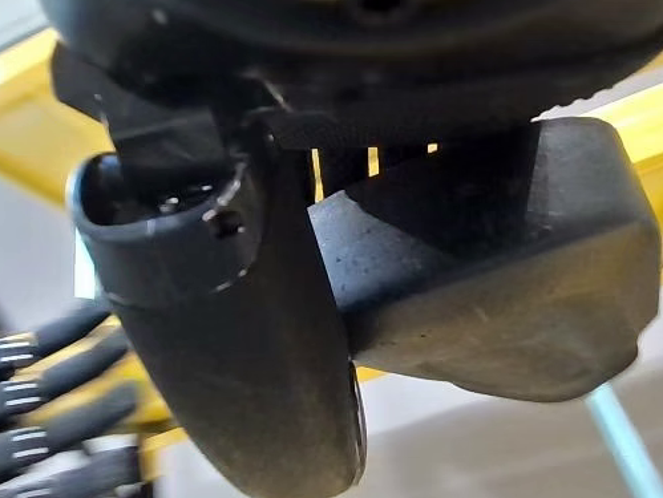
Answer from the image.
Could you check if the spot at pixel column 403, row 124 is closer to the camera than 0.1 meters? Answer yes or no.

yes

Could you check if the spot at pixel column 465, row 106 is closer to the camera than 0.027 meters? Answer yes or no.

no

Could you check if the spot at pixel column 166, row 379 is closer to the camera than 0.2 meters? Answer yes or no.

yes

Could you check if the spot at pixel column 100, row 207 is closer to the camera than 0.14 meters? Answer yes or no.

yes

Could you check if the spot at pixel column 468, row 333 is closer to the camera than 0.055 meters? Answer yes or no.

no

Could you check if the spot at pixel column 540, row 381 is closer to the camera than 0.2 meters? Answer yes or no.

yes

